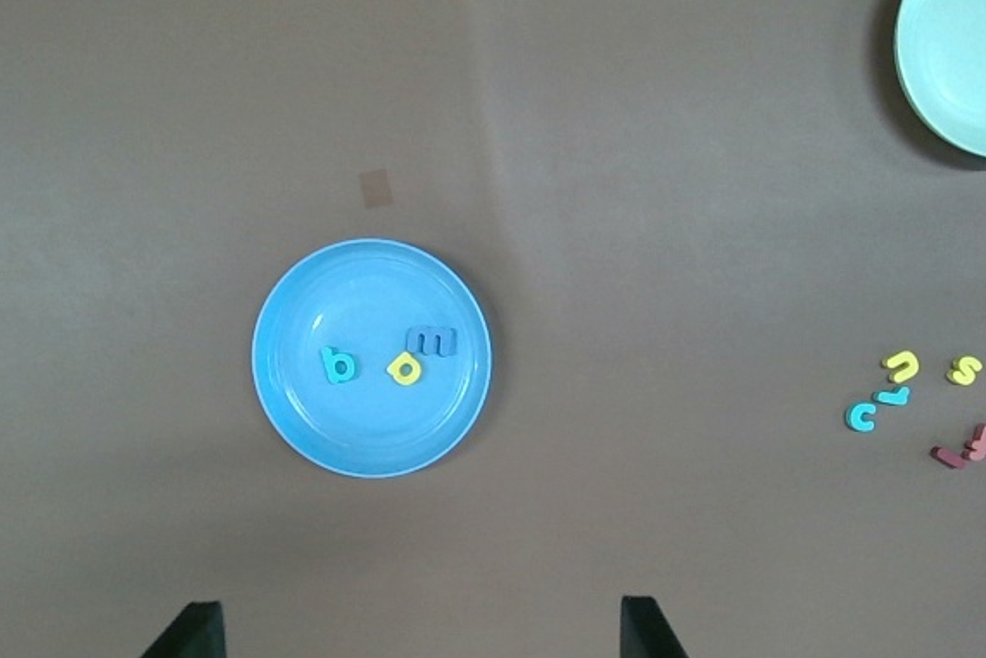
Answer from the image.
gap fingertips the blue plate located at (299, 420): 0.426 m
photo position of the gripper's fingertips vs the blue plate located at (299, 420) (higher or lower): lower
